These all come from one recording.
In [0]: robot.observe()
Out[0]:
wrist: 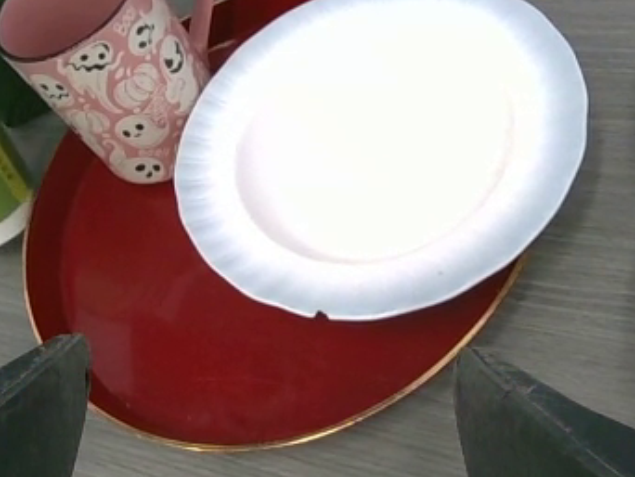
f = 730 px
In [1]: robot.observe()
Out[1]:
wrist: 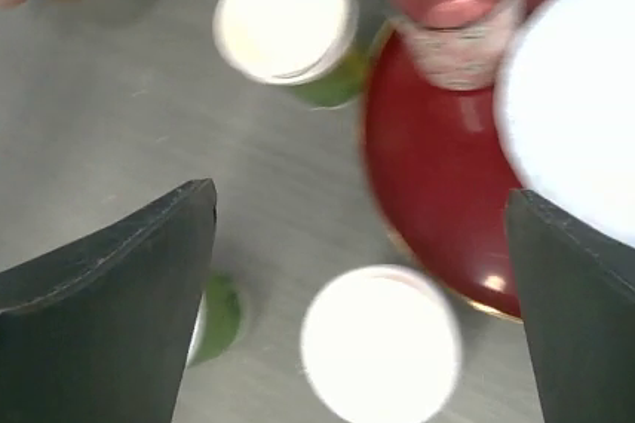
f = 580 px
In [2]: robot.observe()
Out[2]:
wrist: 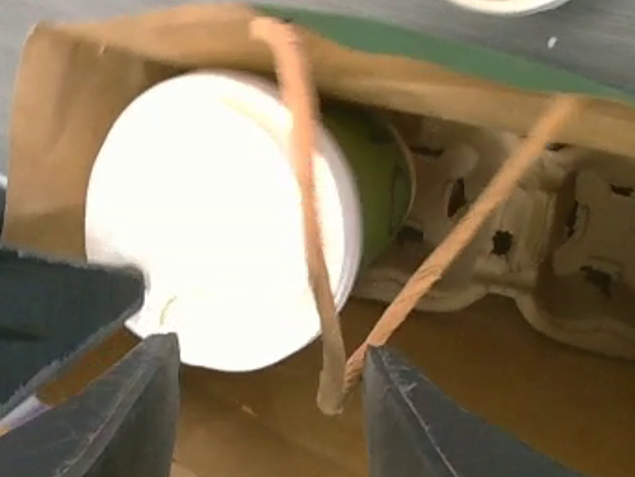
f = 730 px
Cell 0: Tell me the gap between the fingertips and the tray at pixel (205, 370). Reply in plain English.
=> About 23.6 centimetres.
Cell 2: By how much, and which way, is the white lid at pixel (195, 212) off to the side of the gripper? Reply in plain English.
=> Close to 2.3 centimetres left.
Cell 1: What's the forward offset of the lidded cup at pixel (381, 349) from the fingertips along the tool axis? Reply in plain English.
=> About 3.2 centimetres along the axis.
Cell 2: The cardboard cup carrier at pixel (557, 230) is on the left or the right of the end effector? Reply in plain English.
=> Right, that's it.
